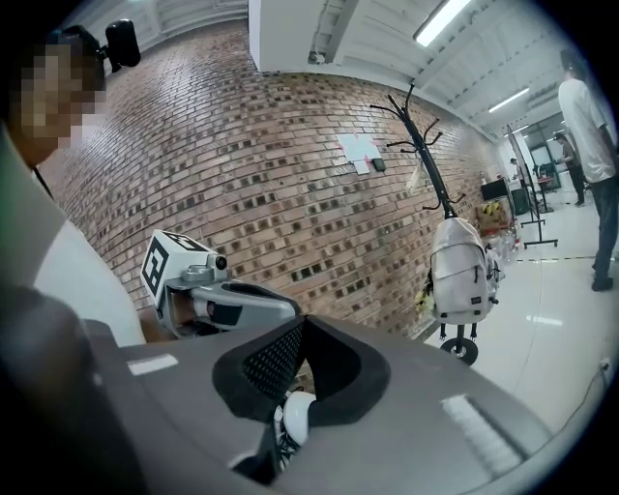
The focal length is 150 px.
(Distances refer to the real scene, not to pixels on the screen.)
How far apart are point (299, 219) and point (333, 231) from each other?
0.19 meters

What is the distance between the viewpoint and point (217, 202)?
658 mm

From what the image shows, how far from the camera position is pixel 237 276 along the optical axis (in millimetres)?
669

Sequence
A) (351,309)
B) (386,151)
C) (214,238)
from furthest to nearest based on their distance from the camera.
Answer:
(386,151) > (351,309) > (214,238)

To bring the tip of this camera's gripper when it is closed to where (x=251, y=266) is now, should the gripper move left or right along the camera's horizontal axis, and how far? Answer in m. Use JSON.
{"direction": "left", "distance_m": 0.274}

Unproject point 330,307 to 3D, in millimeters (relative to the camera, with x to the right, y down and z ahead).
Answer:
(116, 342, 761)

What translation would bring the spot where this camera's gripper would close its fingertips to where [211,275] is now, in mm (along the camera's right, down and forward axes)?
(-115, -16, 55)

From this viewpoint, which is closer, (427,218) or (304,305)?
(304,305)

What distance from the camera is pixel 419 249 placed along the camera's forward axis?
0.91 metres

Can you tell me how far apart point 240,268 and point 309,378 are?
0.77m

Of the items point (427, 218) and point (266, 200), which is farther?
point (427, 218)

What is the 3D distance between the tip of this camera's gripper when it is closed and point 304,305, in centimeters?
67.8

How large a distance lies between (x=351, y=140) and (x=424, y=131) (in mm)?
1074

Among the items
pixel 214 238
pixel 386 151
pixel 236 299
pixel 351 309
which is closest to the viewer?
pixel 236 299

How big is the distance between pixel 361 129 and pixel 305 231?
88.6 cm

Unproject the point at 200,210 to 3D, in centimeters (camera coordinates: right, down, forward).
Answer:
(-55.7, -18.3, 63.8)

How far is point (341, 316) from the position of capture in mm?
774

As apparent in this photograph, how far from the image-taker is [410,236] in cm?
89.9

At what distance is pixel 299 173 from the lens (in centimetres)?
75.3

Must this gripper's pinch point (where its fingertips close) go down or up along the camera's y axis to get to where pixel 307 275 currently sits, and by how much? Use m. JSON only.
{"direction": "down", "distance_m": 0.098}

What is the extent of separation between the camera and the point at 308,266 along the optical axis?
0.74m

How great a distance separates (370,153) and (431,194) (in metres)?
0.66

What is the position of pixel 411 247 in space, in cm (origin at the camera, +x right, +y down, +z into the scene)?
(71.5, 1.5, 89.7)

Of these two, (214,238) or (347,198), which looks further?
(347,198)

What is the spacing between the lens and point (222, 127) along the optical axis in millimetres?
667

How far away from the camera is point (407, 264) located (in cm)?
88.4

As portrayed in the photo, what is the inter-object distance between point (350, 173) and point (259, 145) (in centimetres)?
56.0
